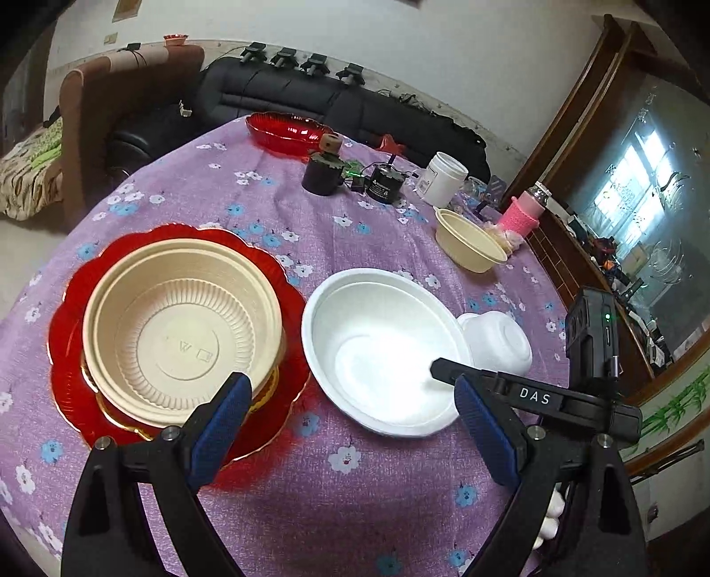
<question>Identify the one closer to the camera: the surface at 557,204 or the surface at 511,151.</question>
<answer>The surface at 557,204</answer>
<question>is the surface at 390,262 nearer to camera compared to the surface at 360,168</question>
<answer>Yes</answer>
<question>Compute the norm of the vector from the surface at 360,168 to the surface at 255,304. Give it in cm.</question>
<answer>39 cm</answer>
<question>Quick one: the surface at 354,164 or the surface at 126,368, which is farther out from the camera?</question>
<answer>The surface at 354,164</answer>
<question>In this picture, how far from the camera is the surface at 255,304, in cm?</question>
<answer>20 cm</answer>
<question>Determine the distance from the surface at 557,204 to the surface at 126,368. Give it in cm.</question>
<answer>170 cm</answer>
